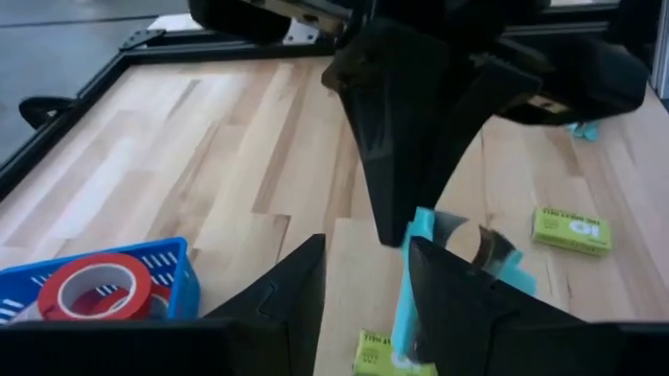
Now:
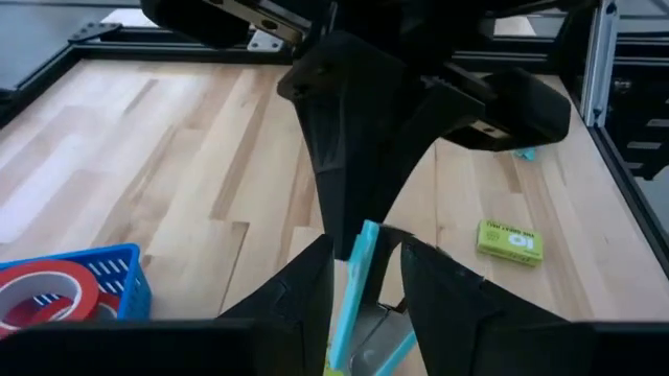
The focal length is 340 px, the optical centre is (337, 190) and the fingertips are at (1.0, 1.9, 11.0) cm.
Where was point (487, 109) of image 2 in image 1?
[544, 84]
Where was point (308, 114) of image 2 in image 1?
[354, 103]
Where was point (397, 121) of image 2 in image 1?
[446, 104]
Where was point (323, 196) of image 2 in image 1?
[372, 185]
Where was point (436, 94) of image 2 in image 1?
[486, 74]
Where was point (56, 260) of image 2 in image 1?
[114, 254]
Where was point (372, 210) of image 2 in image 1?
[422, 197]
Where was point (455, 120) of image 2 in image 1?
[508, 100]
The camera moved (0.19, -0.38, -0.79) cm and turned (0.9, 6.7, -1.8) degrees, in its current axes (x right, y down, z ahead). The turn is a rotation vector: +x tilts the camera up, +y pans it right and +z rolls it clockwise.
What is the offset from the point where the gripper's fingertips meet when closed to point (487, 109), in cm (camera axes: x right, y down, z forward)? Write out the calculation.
In image 1: (544, 84)
Lens distortion: small
With the camera's turn undone = (544, 84) rotated by (-0.9, -6.7, 1.8) degrees = (495, 102)
Shift in x = 495 - 487 = 8 px, too small to triangulate
Depth ≈ 15.6 cm
Right of the camera = (x - centre x) * depth / focal length = (487 - 337) * 15.6 / 340 = 6.9 cm
Down from the camera = (y - centre y) * depth / focal length = (109 - 190) * 15.6 / 340 = -3.7 cm
Offset = (right, down, depth) - fingertips = (6.9, -3.7, 15.6) - (1.0, 1.9, 11.0) = (5.9, -5.6, 4.6) cm
If I closed now, would that point be between the fingertips? no
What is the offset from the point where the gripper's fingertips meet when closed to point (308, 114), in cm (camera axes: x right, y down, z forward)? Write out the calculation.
In image 1: (354, 103)
Lens distortion: small
With the camera's turn undone = (354, 103) rotated by (-0.9, -6.7, 1.8) degrees = (317, 109)
Shift in x = 317 - 308 = 9 px, too small to triangulate
Depth ≈ 14.6 cm
Right of the camera = (x - centre x) * depth / focal length = (308 - 337) * 14.6 / 340 = -1.2 cm
Down from the camera = (y - centre y) * depth / focal length = (114 - 190) * 14.6 / 340 = -3.3 cm
Offset = (right, down, depth) - fingertips = (-1.2, -3.3, 14.6) - (1.0, 1.9, 11.0) = (-2.2, -5.2, 3.6) cm
If I closed now, would that point be between the fingertips? no
